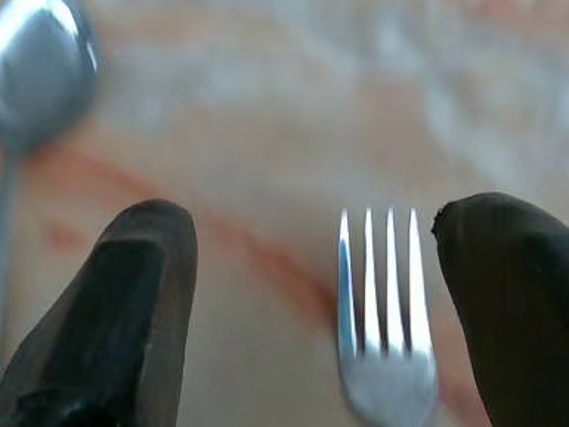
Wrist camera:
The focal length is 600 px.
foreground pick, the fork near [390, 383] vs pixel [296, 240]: the fork near [390, 383]
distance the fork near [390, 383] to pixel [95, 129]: 108mm
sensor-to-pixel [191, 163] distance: 168mm
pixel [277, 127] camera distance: 181mm
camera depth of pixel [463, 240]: 96mm
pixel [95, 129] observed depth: 172mm
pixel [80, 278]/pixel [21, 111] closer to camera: pixel [80, 278]
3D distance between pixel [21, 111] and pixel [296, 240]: 83mm
